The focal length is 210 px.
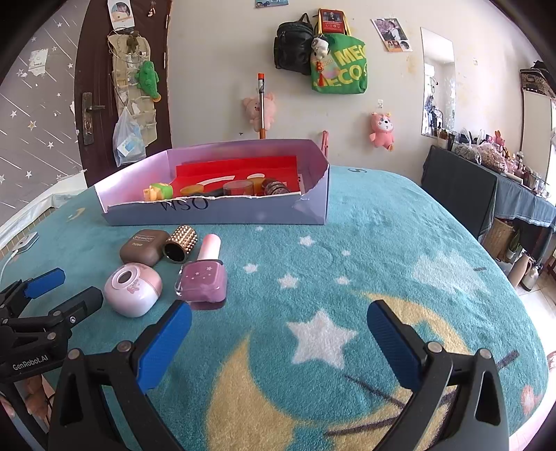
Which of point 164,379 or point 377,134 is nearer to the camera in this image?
point 164,379

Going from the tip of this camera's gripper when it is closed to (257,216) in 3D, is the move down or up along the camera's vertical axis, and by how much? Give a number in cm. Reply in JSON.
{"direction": "up", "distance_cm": 6.2}

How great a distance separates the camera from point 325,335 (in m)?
0.118

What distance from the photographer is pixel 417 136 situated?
1089mm

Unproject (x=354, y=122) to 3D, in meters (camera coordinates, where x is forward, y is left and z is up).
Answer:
(1.115, -0.474, 0.734)

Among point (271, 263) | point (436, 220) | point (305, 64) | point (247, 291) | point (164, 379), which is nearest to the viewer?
point (164, 379)

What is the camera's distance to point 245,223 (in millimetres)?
234

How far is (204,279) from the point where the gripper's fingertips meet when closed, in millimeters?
53

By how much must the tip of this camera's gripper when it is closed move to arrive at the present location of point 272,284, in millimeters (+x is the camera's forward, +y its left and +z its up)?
(29, 5, 3)

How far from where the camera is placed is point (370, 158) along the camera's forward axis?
1229 millimetres

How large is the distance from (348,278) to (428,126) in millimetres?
1535

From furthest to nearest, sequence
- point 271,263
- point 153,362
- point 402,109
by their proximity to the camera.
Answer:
1. point 402,109
2. point 271,263
3. point 153,362

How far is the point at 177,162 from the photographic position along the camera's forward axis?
0.401m

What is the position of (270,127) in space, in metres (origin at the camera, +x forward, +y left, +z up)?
(1.193, 0.047, 0.703)

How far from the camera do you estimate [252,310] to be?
0.138 m

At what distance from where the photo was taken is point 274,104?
3.506ft

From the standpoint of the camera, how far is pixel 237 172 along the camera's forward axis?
39.6 cm

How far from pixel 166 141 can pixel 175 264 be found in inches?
56.03

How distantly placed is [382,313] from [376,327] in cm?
1.0

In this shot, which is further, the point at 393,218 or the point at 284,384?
the point at 393,218

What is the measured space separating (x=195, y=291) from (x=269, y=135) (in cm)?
129.3

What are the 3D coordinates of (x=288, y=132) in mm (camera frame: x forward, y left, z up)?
(1200, -63, 673)

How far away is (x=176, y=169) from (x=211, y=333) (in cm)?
38.9

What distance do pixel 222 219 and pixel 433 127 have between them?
1.576 metres

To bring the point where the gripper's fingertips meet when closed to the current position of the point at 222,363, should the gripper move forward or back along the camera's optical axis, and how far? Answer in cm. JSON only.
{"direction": "back", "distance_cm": 2.6}

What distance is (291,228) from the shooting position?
0.226m

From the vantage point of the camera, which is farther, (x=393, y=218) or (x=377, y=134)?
(x=377, y=134)
